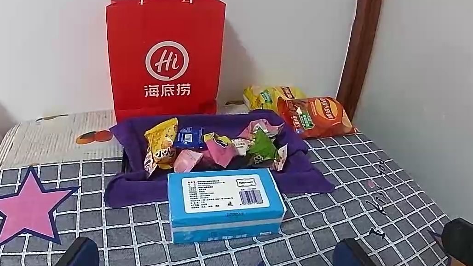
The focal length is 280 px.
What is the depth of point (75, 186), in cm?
44.6
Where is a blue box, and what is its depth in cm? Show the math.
Location: (214, 204)
Opposite edges: (169, 208), (282, 201)
Apparent span = sqrt((282 - 169)**2 + (208 - 201)**2) = 113 px
Actual span ~ 15.4 cm
Distance from the camera = focal length * actual span / apparent span = 280 * 15.4 / 113 = 38.2 cm
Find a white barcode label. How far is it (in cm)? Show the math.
Location: (234, 192)
Opposite edges: (183, 195), (264, 190)
Apparent span = sqrt((264 - 183)**2 + (195 - 190)**2) = 81 px
Actual span ~ 11.3 cm
Distance from the camera = focal length * actual span / apparent span = 280 * 11.3 / 81 = 39.1 cm
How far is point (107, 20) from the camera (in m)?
0.438
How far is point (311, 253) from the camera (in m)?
0.381
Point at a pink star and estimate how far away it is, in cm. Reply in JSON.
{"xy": [27, 210], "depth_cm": 38.8}
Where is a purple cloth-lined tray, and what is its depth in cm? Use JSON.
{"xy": [129, 187], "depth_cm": 41.7}
